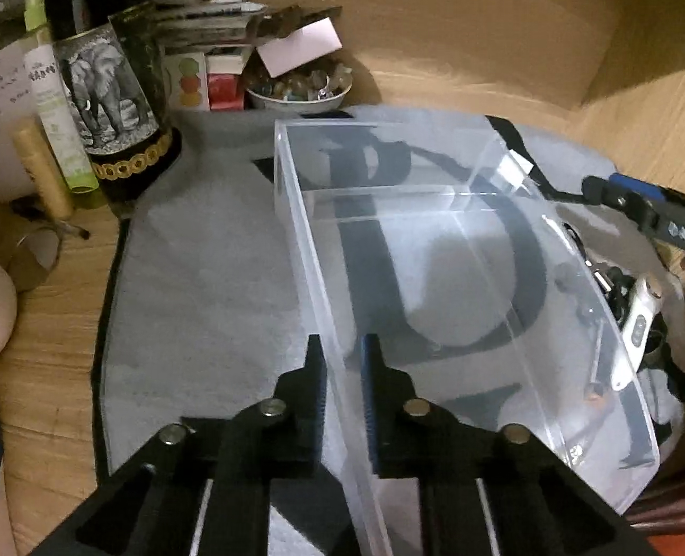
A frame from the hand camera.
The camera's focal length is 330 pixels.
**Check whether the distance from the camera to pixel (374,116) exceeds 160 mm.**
Yes.

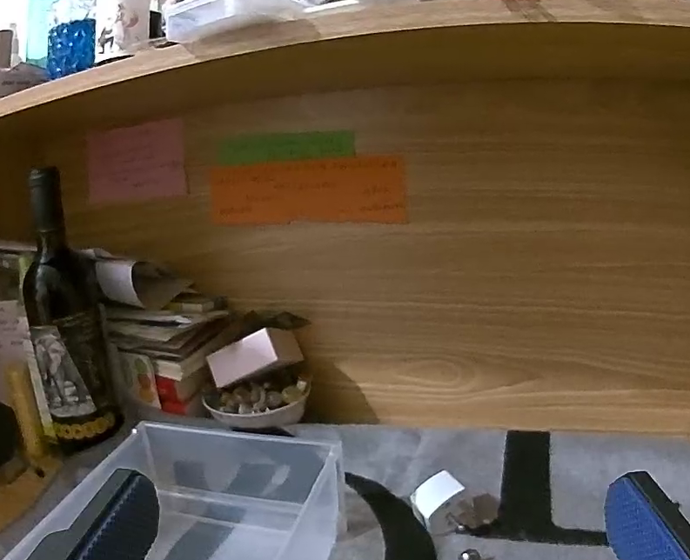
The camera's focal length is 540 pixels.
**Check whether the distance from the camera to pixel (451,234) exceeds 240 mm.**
Yes.

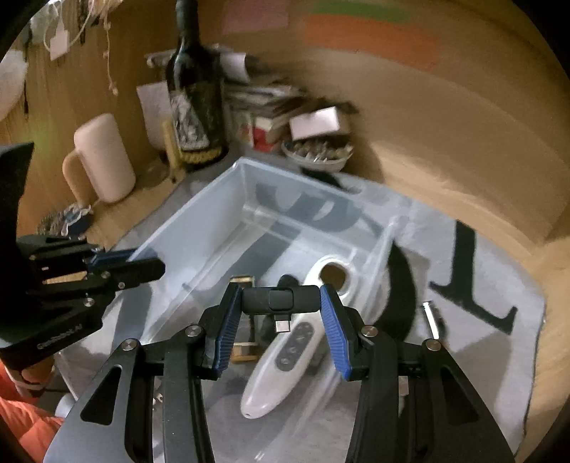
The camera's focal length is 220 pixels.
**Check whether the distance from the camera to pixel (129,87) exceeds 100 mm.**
Yes.

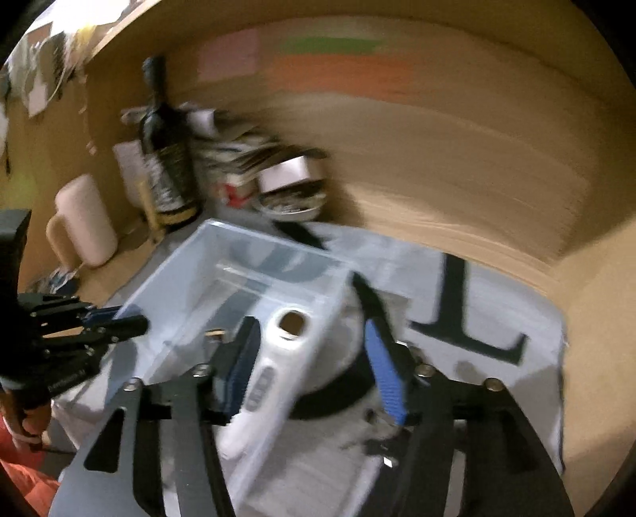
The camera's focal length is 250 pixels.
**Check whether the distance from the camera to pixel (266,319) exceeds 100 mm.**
Yes.

